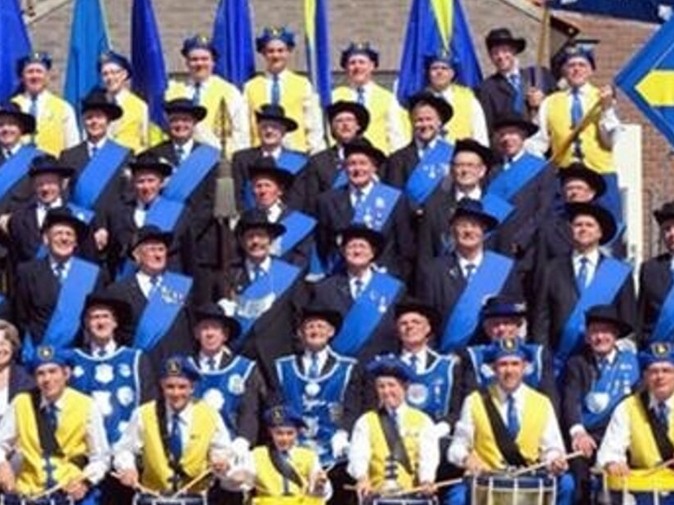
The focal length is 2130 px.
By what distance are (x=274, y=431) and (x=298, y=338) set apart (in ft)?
3.00

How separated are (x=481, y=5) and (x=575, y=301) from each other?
18.8ft

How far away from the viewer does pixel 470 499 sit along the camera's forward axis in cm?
1115

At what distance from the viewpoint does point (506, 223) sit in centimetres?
1277

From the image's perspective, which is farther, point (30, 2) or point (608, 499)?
point (30, 2)

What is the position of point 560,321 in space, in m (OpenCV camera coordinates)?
(1.26, 0.38, 12.04)

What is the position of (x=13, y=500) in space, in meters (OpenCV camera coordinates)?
(-1.68, 1.29, 11.02)

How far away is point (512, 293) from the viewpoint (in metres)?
12.2

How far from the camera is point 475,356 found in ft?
38.2

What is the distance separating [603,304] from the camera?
1193cm

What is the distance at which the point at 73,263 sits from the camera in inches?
483

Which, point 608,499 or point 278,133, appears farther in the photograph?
point 278,133

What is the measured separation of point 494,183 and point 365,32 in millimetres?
4991

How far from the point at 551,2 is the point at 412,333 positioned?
4099 mm

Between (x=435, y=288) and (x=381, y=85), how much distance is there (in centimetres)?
581

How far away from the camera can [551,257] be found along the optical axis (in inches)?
486

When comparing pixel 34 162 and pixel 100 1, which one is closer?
pixel 34 162

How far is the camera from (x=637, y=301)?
12.1m

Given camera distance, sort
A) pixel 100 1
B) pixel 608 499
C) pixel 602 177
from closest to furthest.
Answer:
pixel 608 499 < pixel 602 177 < pixel 100 1

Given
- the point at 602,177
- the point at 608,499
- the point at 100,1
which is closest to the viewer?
the point at 608,499

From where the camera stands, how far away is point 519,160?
12925 millimetres

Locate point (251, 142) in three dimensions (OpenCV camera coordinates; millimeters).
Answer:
(-561, -722, 13921)

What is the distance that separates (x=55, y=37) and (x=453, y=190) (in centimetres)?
566
